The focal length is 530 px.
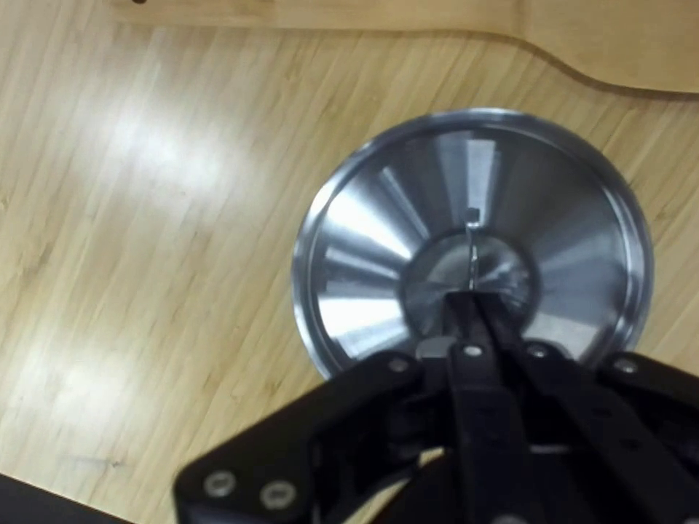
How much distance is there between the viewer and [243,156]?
0.869ft

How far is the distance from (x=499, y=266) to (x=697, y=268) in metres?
0.173

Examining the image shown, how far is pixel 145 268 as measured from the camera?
0.933 ft

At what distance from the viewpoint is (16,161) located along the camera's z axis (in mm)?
267

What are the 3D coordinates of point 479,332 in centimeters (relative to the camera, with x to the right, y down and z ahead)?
(3.4, 1.9, 13.8)

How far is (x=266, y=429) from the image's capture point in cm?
9.9

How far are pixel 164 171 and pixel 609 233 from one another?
0.203 m

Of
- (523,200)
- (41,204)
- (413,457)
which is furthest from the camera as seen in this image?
(41,204)

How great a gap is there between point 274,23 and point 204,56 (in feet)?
0.121

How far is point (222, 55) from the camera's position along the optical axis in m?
0.250

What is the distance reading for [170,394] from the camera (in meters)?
0.309

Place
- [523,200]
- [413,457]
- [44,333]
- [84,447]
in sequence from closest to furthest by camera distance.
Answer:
[413,457]
[523,200]
[44,333]
[84,447]

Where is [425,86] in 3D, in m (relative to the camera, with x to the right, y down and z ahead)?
(0.037, -0.084, 0.254)

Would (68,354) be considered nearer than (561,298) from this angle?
No

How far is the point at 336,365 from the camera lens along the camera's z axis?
0.648ft

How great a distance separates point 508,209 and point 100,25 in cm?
19.9

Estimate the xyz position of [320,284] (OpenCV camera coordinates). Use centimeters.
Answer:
(-1.1, 0.8, 19.6)

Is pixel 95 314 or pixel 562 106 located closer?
pixel 562 106

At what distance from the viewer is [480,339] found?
0.134 m

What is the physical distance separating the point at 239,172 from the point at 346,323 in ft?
0.364

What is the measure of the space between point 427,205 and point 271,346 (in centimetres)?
14.9

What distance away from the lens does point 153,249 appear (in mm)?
281

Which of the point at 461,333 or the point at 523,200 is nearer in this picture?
the point at 461,333
